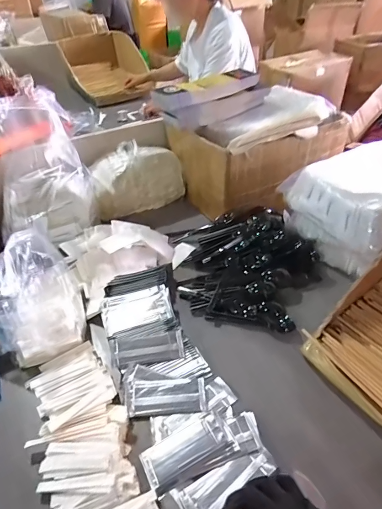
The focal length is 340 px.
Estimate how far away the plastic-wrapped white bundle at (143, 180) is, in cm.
93.6
